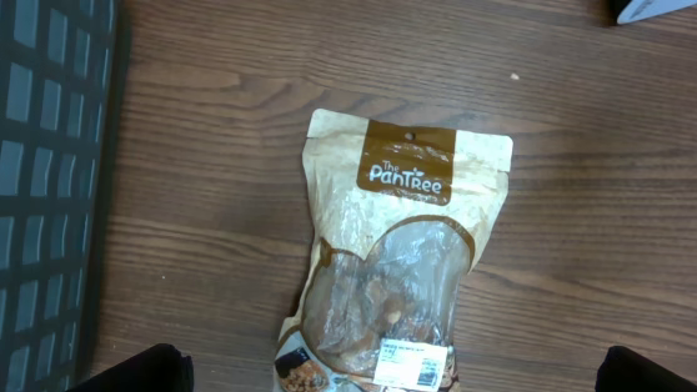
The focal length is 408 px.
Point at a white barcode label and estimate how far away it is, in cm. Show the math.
Location: (413, 366)
Endpoints: (377, 360), (445, 371)
Size in pixels = sqrt((445 - 377)^2 + (371 - 360)^2) = 69 px
Real size ≈ 5.1 cm
Depth = focal length * real size / size in pixels = 408 * 5.1 / 69 = 30.2 cm
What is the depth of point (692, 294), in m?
0.346
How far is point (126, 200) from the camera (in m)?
0.315
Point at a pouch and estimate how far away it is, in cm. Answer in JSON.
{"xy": [399, 263], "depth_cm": 29.7}
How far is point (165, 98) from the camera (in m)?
0.315
